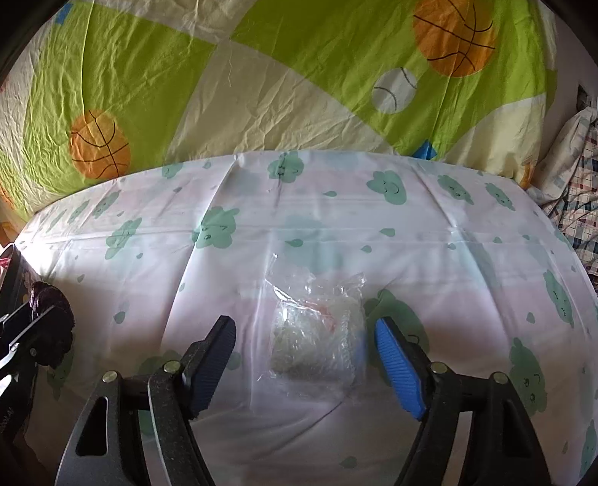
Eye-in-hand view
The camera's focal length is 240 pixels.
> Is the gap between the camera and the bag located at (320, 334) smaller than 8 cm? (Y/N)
N
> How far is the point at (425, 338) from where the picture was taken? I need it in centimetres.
12.1
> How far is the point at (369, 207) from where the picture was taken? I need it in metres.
0.213
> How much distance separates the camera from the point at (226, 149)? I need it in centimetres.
31.5
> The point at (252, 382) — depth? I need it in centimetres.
10.9
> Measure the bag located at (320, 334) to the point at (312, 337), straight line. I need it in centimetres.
0.4
